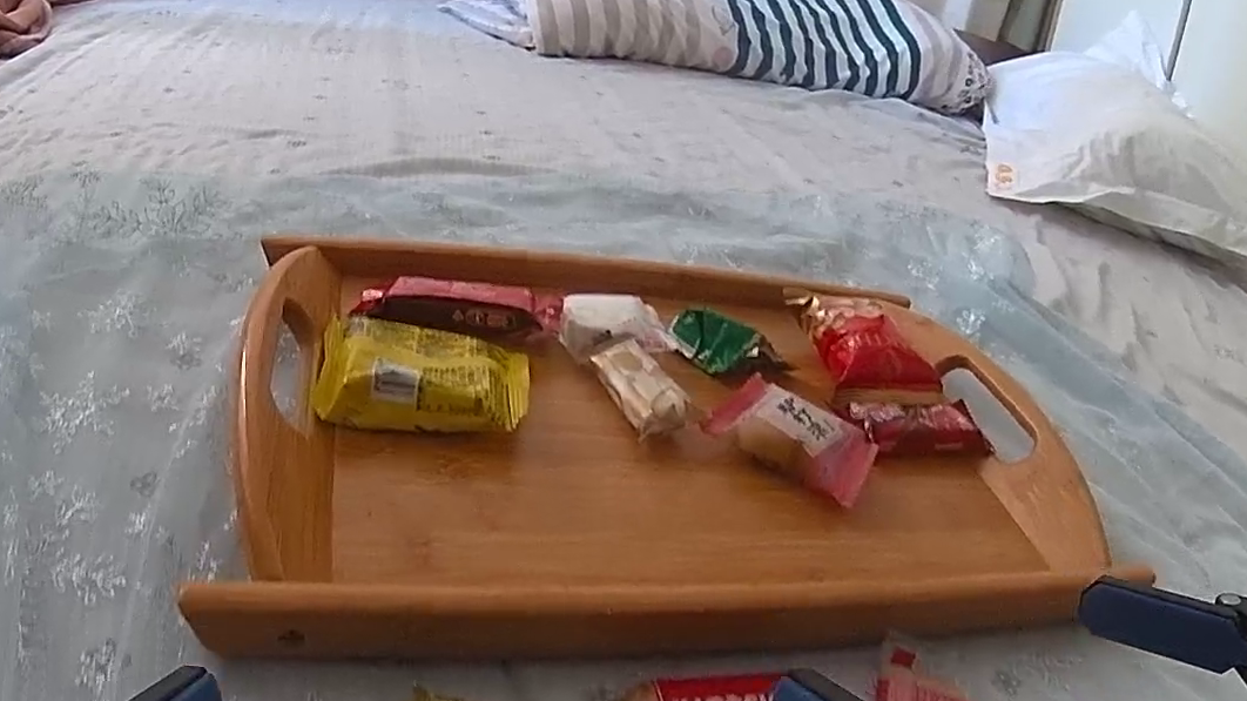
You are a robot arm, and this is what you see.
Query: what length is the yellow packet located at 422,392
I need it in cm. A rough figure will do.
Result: Roughly 8 centimeters.
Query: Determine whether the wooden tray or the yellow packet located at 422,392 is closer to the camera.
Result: The wooden tray.
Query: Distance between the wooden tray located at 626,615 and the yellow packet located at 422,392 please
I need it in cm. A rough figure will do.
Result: Roughly 12 centimeters.
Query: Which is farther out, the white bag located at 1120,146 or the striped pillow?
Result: The striped pillow.
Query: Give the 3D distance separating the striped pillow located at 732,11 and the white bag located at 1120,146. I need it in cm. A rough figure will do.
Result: Roughly 61 centimeters.
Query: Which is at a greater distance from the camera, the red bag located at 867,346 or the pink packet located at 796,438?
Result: The red bag.
